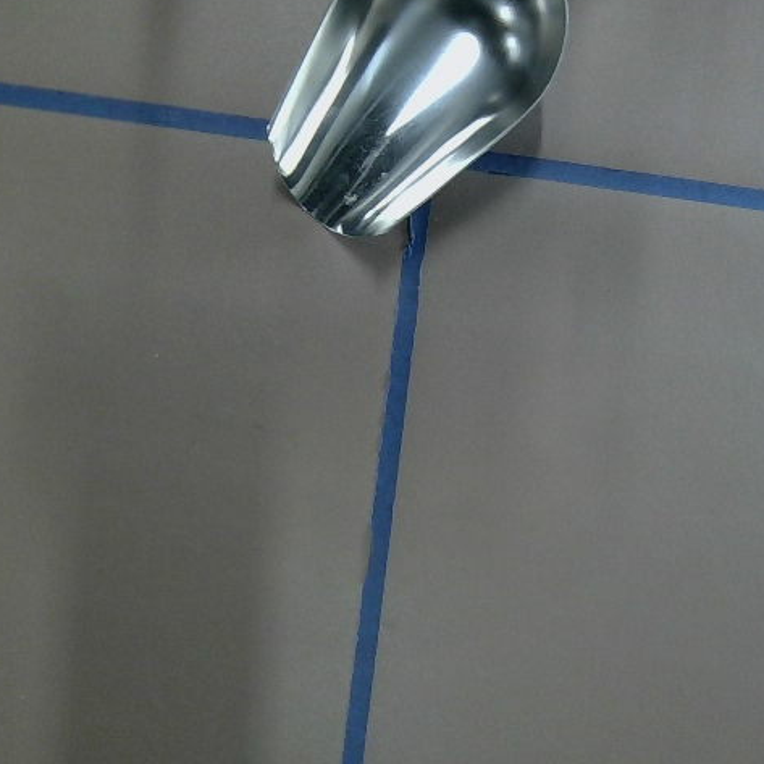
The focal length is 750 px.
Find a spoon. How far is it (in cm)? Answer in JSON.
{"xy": [412, 81], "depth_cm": 33.5}
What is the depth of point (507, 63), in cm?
33.5
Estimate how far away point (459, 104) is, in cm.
33.6
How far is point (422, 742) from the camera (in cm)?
35.9
